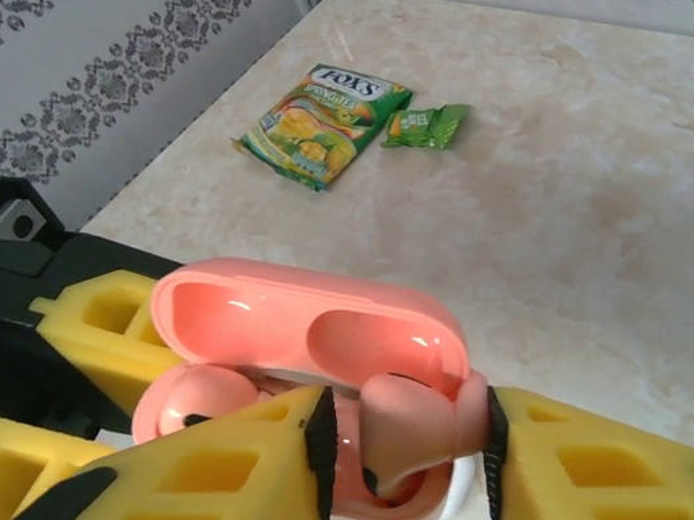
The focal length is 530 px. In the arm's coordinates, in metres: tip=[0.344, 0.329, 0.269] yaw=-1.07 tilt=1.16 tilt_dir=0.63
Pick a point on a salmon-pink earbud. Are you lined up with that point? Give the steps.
Salmon-pink earbud: pixel (207, 391)
Going straight down, the gripper lands at: (409, 414)
Gap right in the picture ≈ -0.033 m
Gap up in the picture ≈ 0.003 m
Picture right, in the arm's axes = (cos(yaw), sin(yaw)) = (cos(-1.07), sin(-1.07)) = (0.480, -0.877)
Picture up, in the arm's axes = (-sin(yaw), cos(yaw)) = (0.877, 0.480)
Move = gap right · picture right + gap up · picture up = -0.033 · (0.480, -0.877) + 0.003 · (0.877, 0.480) = (-0.013, 0.030) m
Target = tip + move = (0.344, 0.329) + (-0.013, 0.030) = (0.331, 0.359) m
Length of the move = √((-0.013)² + 0.030²) = 0.033 m
Lined up (within 0.02 m)? 0.033 ≥ 0.02, so no
